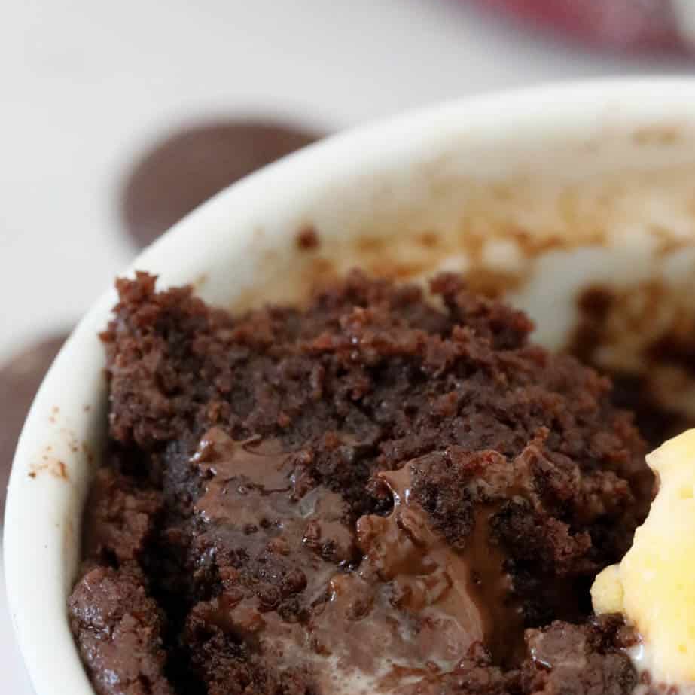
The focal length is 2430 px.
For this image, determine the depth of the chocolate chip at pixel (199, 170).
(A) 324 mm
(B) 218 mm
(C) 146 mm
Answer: B
